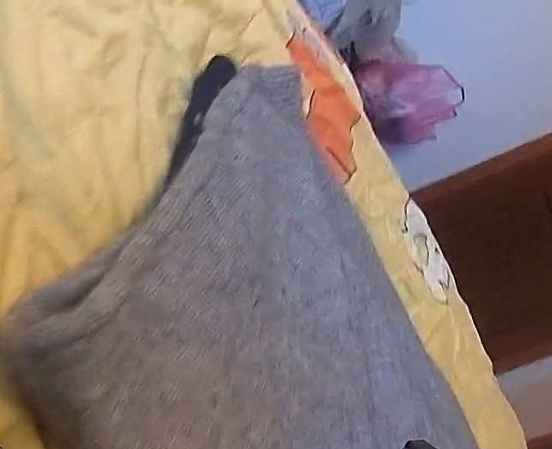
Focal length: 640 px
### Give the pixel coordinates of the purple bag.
(410, 95)

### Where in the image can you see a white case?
I can't tell, because I don't see any white case.

